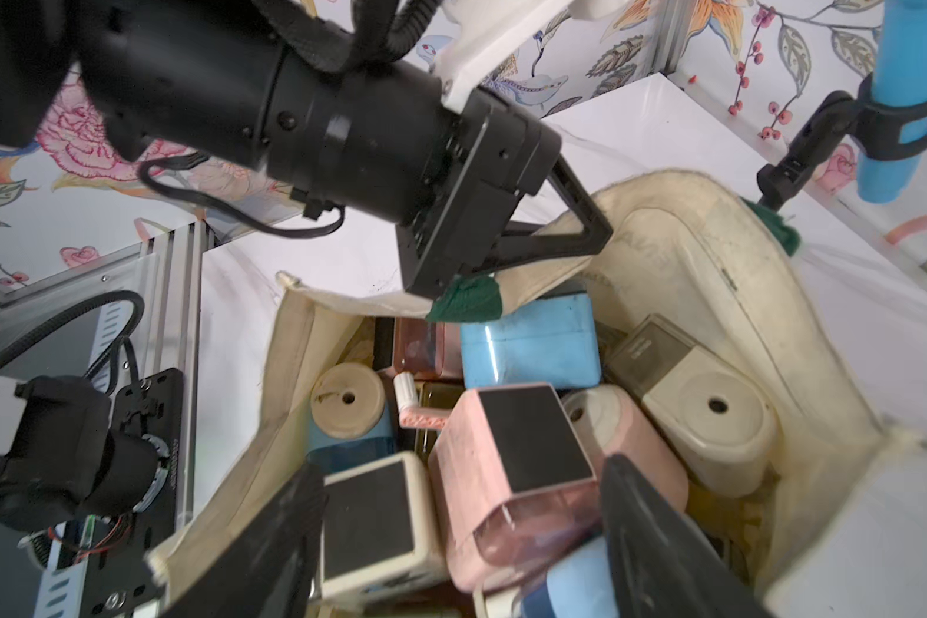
Is the gripper horizontally offset to the right of the pencil sharpeners at column 529, row 349? True or false?
Answer:
False
Hey, if someone wanted to slide the pink sharpener at column 535, row 440 so it lines up with the gripper, would they push it right or left in the photo?
Answer:
Left
